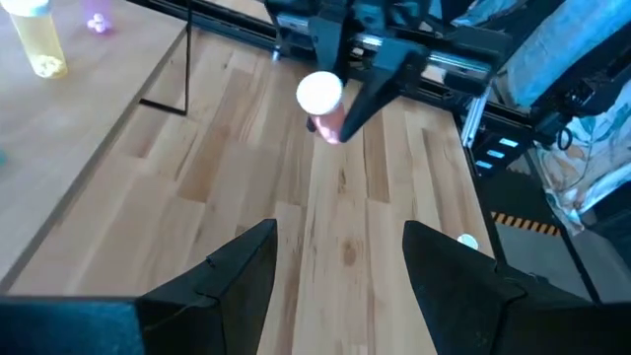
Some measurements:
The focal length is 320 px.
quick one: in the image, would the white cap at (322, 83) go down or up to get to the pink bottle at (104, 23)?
up

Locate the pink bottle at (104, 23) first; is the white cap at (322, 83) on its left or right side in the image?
right

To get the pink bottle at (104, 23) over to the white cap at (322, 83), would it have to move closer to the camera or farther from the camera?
closer

